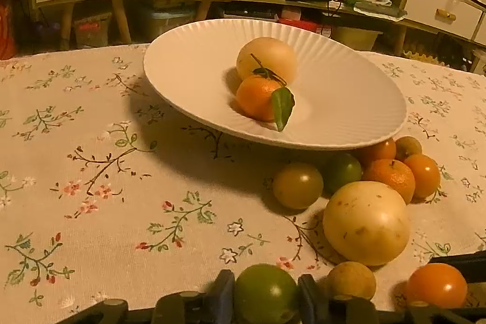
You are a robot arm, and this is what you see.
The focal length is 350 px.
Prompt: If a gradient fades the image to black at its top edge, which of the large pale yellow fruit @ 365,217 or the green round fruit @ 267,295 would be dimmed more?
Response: the large pale yellow fruit

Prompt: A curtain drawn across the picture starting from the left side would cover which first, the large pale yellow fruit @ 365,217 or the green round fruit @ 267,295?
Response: the green round fruit

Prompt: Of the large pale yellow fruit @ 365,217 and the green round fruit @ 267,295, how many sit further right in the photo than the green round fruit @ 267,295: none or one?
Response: one

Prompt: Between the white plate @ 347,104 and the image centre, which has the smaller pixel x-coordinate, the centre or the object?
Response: the centre

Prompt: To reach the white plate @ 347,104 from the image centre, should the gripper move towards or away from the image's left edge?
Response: away from

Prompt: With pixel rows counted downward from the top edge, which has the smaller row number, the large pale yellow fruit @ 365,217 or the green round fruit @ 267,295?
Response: the large pale yellow fruit

